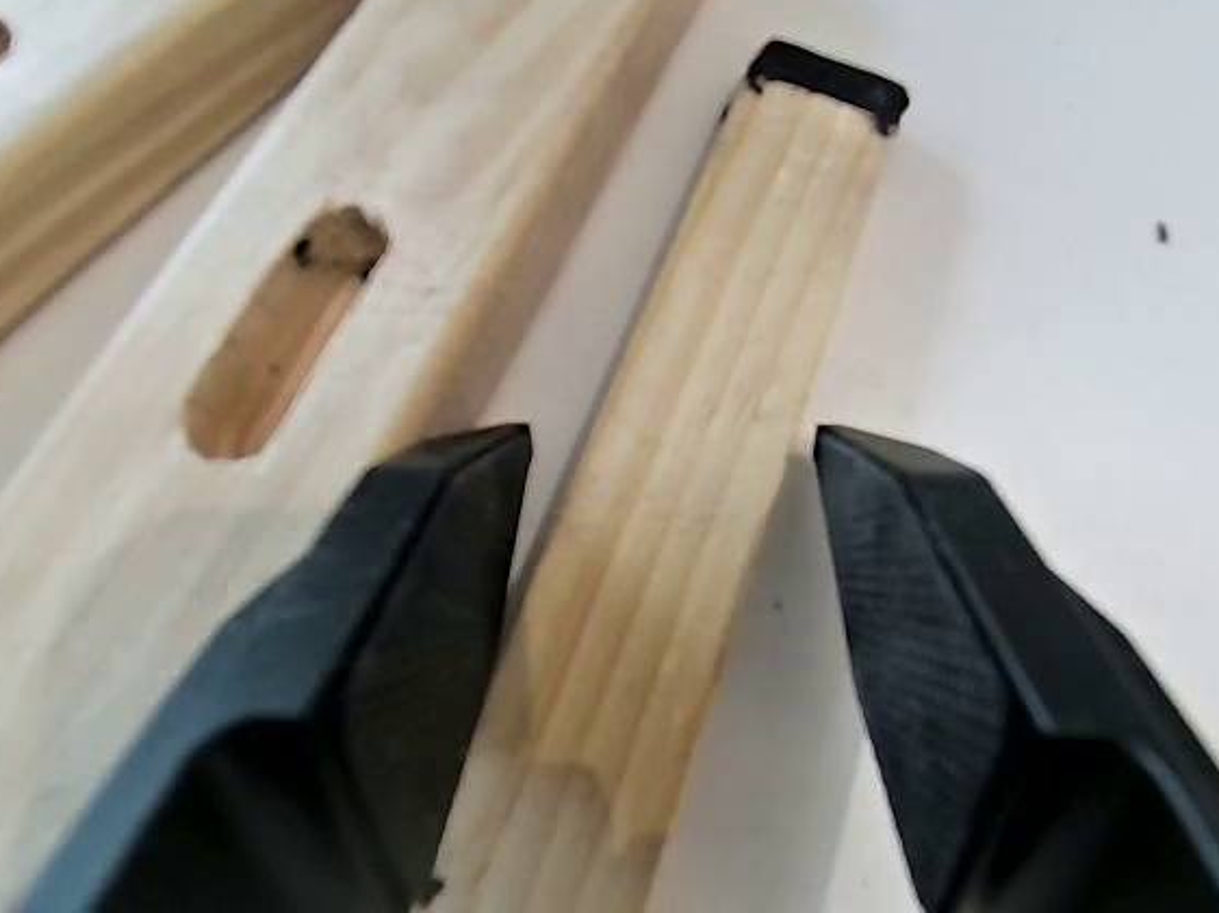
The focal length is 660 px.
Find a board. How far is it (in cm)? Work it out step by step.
Position in the image: (450, 142)
Endpoints: (171, 259), (412, 437)
Size in the image = √((412 − 171)² + (437 − 259)²) = 300 px
True size ≈ 3.9 cm
Depth = focal length × true size / size in the image = 660 × 3.9 / 300 = 8.6 cm
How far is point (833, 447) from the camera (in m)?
0.086
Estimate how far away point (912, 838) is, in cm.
6.6
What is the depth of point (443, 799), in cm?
6.9
